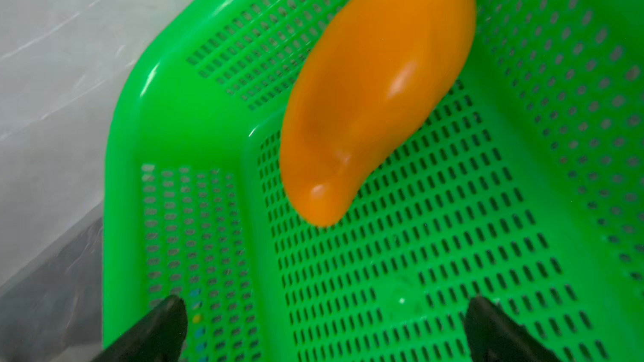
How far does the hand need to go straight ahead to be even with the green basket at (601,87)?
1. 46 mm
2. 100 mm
1.
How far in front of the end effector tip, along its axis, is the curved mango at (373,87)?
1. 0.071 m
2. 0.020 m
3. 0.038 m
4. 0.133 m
1.
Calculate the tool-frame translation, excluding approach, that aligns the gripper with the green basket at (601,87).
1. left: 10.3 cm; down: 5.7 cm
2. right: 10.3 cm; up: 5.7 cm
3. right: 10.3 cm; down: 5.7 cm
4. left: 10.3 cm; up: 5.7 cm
2.
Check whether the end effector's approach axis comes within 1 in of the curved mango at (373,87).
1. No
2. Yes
1.
